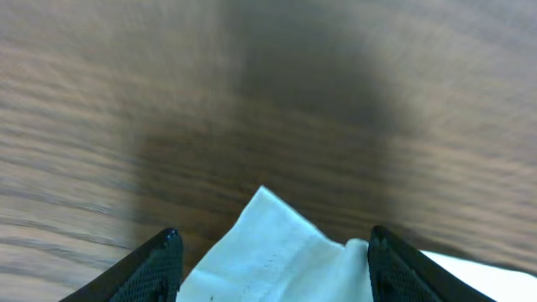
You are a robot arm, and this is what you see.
how far to the white cloth @ 274,261 from the fingertips
Distance is 1.9 cm.

